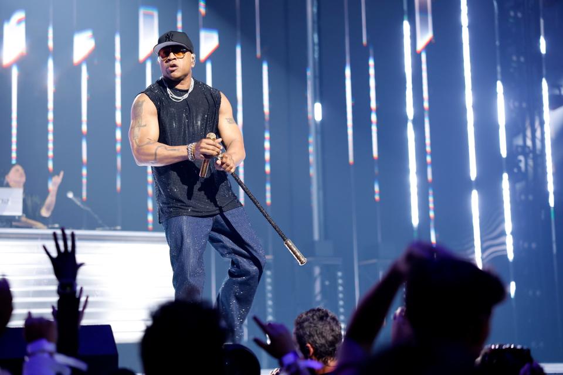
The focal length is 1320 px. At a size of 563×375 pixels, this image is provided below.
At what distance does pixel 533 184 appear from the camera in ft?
46.5

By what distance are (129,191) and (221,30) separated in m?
2.48

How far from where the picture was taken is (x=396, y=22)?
1595 cm

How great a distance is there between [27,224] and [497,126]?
213 inches

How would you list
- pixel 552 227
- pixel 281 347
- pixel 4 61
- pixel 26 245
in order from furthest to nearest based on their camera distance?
pixel 4 61 → pixel 552 227 → pixel 26 245 → pixel 281 347

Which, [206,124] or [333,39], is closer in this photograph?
[206,124]

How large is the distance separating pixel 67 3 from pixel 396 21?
14.6 feet

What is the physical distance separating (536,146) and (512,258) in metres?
1.24

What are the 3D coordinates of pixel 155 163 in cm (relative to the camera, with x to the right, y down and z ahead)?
(-62, -12, 653)

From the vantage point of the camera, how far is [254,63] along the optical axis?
1600 centimetres

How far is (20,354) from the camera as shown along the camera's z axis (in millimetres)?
3686

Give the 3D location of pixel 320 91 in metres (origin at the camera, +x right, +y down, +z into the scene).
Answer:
(0.46, -1.13, 15.45)

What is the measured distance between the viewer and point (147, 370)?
2191 millimetres

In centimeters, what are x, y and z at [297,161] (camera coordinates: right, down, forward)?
(19, -30, 1539)

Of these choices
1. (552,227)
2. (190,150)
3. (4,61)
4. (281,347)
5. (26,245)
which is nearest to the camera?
(281,347)

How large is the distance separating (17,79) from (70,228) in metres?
2.32

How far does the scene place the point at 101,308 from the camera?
430 inches

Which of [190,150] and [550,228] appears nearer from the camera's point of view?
[190,150]

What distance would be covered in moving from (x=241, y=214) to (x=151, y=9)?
1015cm

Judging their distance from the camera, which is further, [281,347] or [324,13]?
[324,13]

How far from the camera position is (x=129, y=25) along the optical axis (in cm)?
1706

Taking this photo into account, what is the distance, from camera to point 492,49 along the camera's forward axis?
599 inches

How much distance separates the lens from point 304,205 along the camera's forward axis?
15312mm
